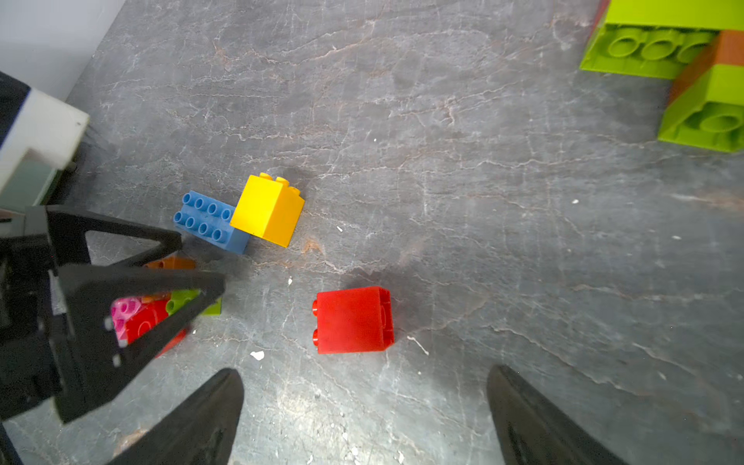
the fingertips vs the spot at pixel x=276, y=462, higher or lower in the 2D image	Higher.
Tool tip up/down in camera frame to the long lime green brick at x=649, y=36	Up.
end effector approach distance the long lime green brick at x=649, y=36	11.6 cm.
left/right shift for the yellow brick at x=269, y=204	Left: 6.7 cm.
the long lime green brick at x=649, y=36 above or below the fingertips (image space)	Above.
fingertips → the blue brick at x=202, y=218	18.9 cm.
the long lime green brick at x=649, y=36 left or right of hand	Right.
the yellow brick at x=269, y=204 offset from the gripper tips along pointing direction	10.7 cm.
